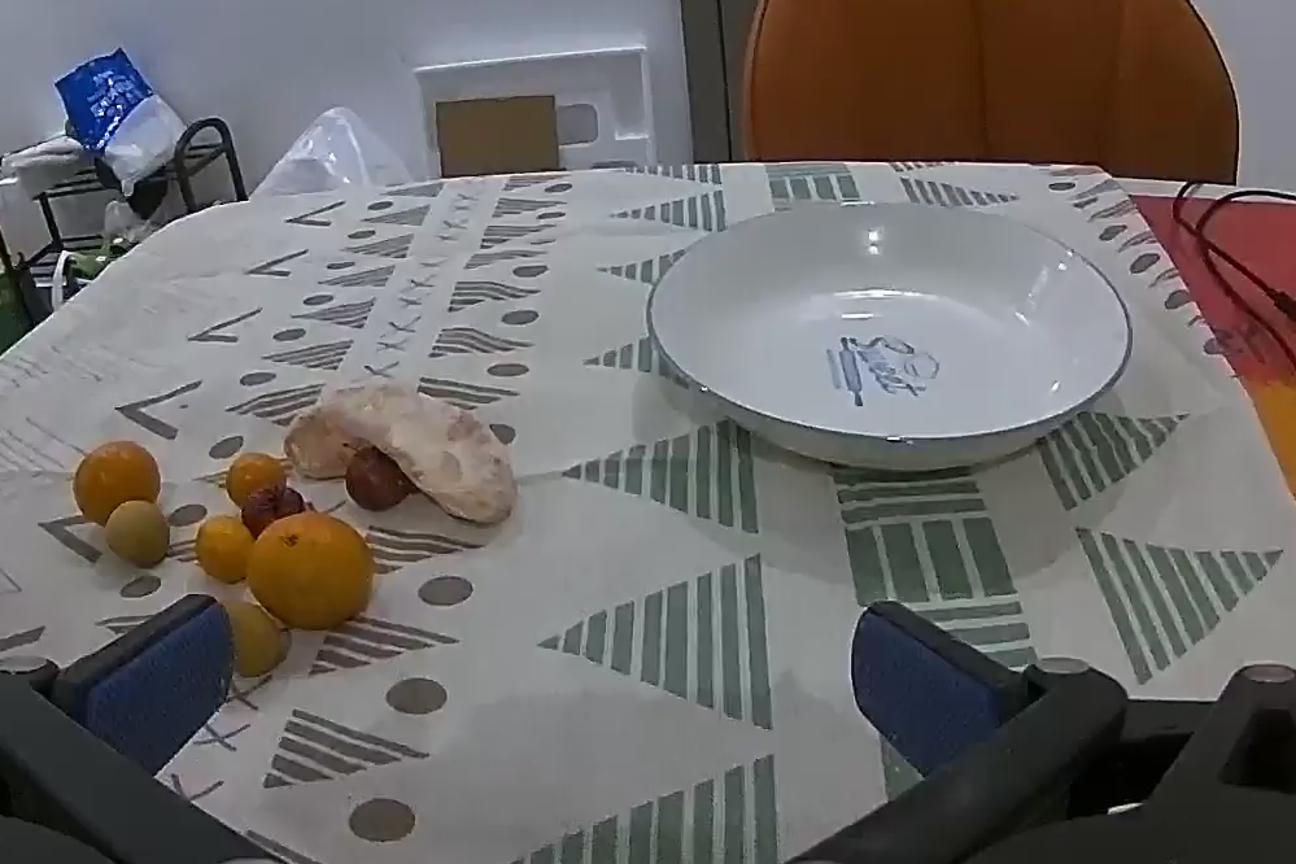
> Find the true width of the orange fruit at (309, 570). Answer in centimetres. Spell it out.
four centimetres
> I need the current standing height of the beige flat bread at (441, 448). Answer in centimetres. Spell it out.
three centimetres
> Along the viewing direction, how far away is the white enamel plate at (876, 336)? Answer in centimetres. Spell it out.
forty-two centimetres
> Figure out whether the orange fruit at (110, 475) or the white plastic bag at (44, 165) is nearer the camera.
the orange fruit
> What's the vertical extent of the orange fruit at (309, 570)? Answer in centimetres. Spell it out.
three centimetres
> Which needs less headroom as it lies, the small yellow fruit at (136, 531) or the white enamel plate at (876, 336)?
the small yellow fruit
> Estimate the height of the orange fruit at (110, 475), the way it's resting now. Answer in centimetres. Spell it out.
three centimetres
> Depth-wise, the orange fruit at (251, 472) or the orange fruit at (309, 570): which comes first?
the orange fruit at (309, 570)
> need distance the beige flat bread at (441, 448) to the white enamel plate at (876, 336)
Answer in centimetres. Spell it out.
twenty centimetres
